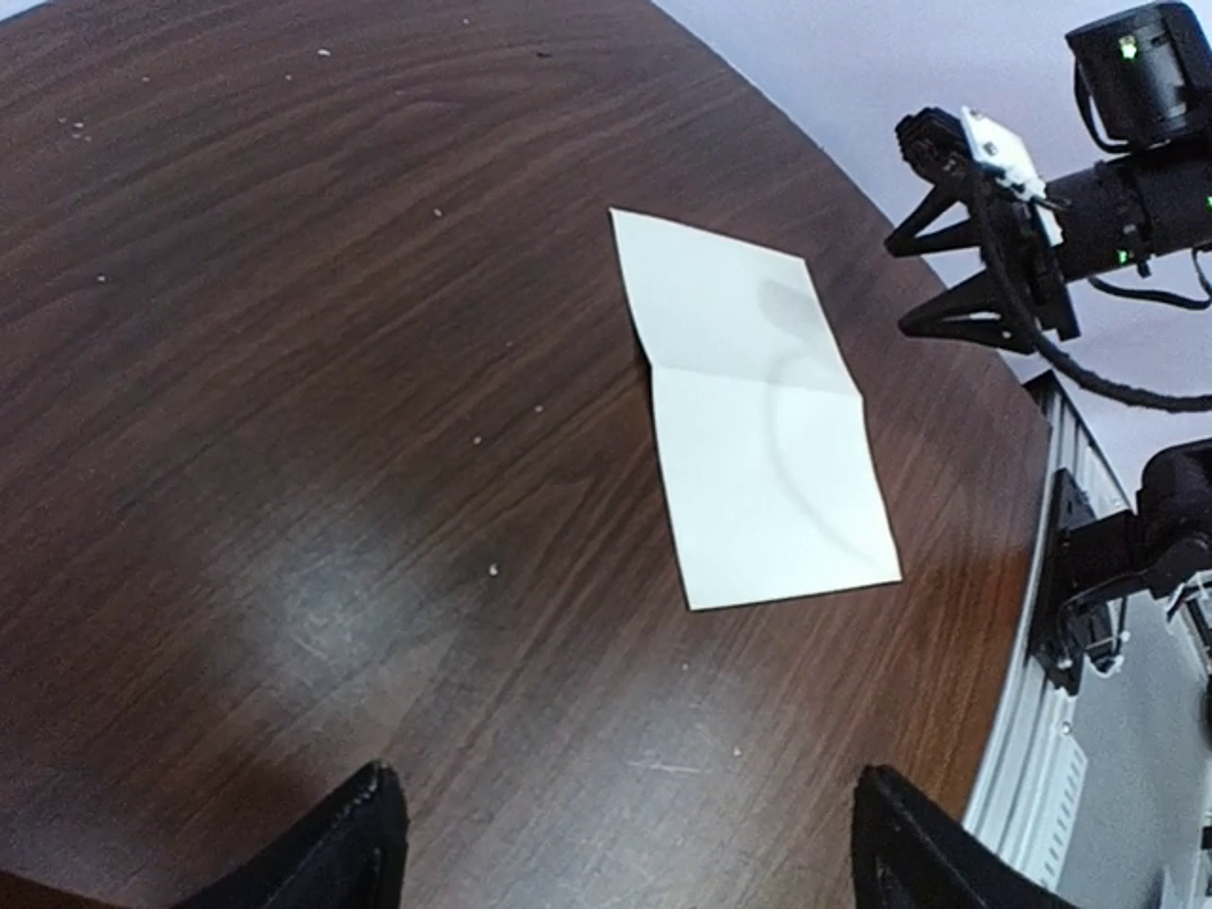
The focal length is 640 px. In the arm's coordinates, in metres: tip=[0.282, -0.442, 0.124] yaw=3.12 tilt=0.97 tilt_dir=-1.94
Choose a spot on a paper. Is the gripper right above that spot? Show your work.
Paper: pixel (771, 491)
Where the gripper would land: (471, 779)
Gap right in the picture: about 0.130 m
Gap up in the picture: about 0.129 m
Picture right, in the arm's axes = (cos(yaw), sin(yaw)) = (cos(3.12), sin(3.12)) = (-1.000, 0.022)
Picture up, in the arm's axes = (-sin(yaw), cos(yaw)) = (-0.022, -1.000)
Move = gap right * picture right + gap up * picture up = 0.130 * (-1.000, 0.022) + 0.129 * (-0.022, -1.000) = (-0.133, -0.126) m
New position = tip + move = (0.282, -0.442) + (-0.133, -0.126) = (0.149, -0.568) m
Length of the move = sqrt((-0.133)^2 + (-0.126)^2) = 0.183 m
Lined up (within 0.02 m)? 0.183 >= 0.02, so no
